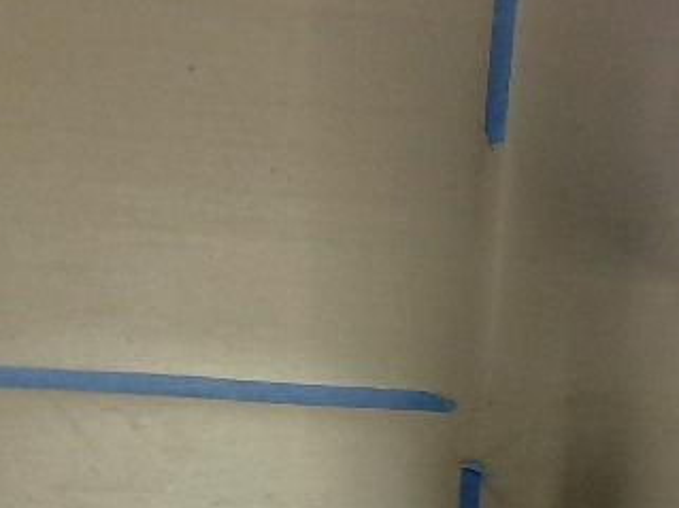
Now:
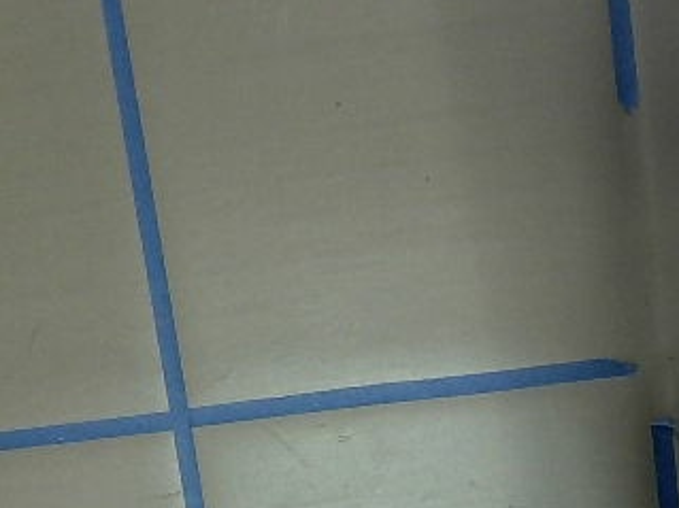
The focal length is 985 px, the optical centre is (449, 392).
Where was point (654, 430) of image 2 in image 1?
[463, 472]
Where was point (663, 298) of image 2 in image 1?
[495, 341]
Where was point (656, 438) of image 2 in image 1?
[464, 480]
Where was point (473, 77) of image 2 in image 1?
[341, 76]
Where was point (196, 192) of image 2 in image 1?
[18, 133]
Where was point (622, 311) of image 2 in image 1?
[452, 347]
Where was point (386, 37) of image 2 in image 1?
[256, 12]
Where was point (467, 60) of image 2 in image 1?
[338, 56]
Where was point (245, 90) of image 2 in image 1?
[92, 34]
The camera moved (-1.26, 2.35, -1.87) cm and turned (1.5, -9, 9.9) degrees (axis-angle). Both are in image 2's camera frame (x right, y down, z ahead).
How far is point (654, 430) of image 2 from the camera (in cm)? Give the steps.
In image 1: (463, 472)
Lens distortion: small
Corrected for the turn = (463, 472) rotated by (-1.5, 9, -9.9) degrees = (635, 482)
Parallax in y = 482 − 430 = 52 px
Pixels from centre = 482 − 392 = 90 px
Depth = (focal length × move down − pixels from centre × move ahead) ÷ parallax = (985 × 2.35 − 90 × (-1.87)) ÷ 52 = (2314.75 − (-168.3)) ÷ 52 = 2483.05 ÷ 52 = 47.8 cm
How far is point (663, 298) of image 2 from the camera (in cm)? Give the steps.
In image 1: (495, 341)
Lens distortion: small
Corrected for the turn = (495, 341) rotated by (-1.5, 9, -9.9) degrees = (644, 345)
Parallax in y = 345 − 298 = 47 px
Pixels from centre = 345 − 392 = -47 px
Depth = (focal length × move down − pixels from centre × move ahead) ÷ parallax = (985 × 2.35 − (-47) × (-1.87)) ÷ 47 = (2314.75 − 87.89) ÷ 47 = 2226.86 ÷ 47 = 47.4 cm
